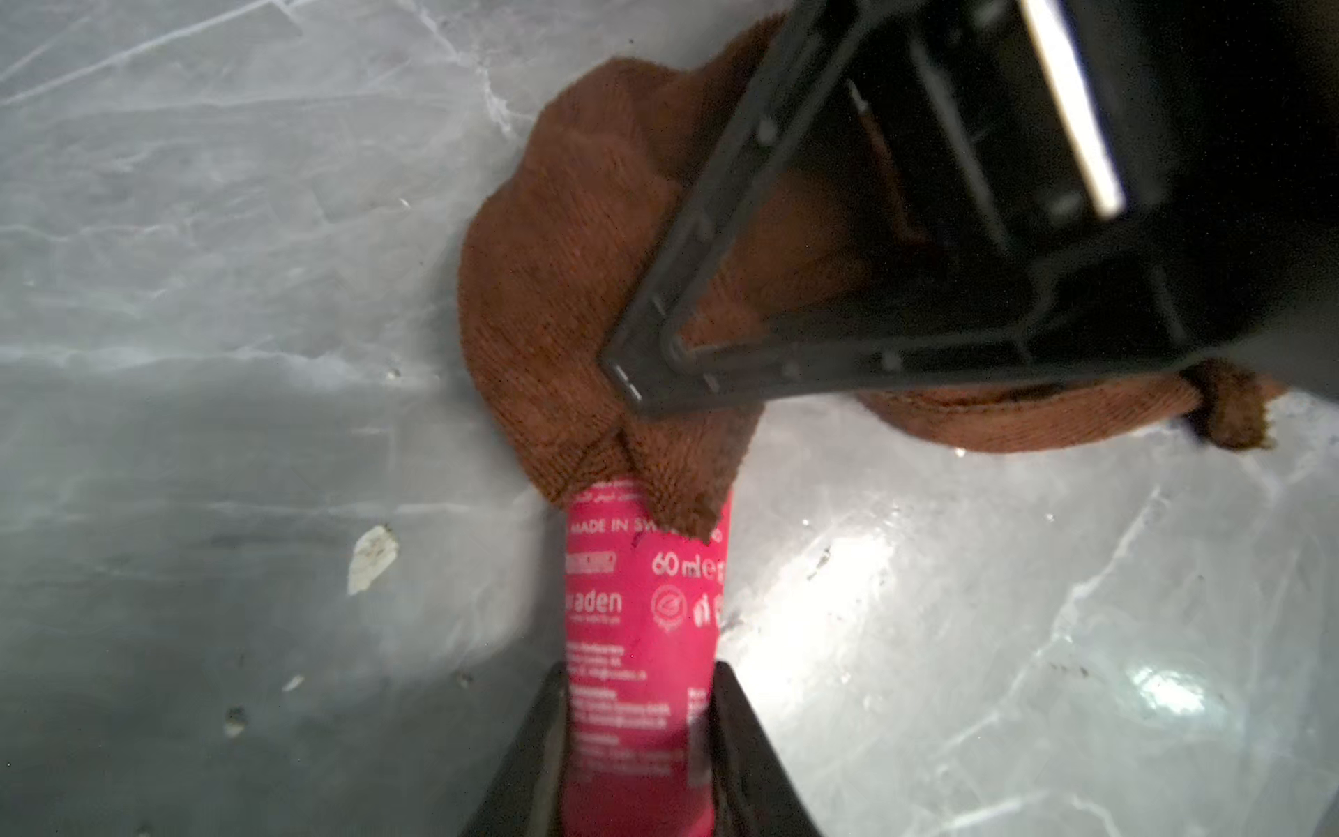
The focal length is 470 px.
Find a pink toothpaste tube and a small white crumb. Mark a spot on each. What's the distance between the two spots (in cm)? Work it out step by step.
Pink toothpaste tube: pixel (642, 616), depth ≈ 8.7 cm
Small white crumb: pixel (371, 558), depth ≈ 10.0 cm
Gap across the image ≈ 5.8 cm
Depth gap = 10.0 − 8.7 = 1.3 cm
Distance = √(gap across the image² + depth gap²) = √(5.8² + 1.3²) = 5.9 cm
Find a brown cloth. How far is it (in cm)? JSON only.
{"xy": [579, 291], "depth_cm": 9.3}
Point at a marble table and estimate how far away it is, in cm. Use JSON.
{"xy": [217, 291], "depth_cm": 10.7}
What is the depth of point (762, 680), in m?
0.11
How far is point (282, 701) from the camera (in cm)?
9.2
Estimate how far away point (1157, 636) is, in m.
0.12
